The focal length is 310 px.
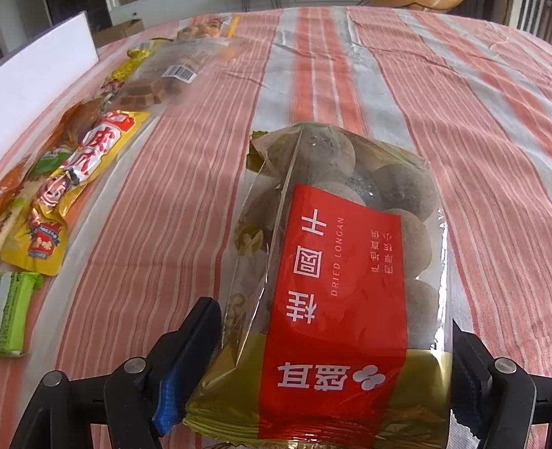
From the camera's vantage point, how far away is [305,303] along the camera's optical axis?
0.234 feet

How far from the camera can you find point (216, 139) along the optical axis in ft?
0.690

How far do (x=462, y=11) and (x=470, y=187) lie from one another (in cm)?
247.9

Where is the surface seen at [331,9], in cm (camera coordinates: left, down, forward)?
(-8.1, -36.3, 43.3)

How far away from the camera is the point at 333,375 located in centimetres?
6.7

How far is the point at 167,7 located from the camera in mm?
2238

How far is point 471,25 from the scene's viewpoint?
377 millimetres

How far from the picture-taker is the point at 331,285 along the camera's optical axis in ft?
0.243

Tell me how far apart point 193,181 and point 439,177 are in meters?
0.146

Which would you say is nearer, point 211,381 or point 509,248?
point 211,381

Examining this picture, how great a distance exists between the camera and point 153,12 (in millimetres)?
2272

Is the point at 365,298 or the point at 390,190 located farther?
the point at 390,190

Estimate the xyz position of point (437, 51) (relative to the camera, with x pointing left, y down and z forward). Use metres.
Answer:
(-0.180, -0.201, 0.286)

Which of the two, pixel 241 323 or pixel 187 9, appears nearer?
pixel 241 323

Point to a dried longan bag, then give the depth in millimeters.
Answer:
(346, 269), 76 millimeters

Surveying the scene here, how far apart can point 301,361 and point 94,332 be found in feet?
0.375

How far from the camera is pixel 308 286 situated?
0.073 metres
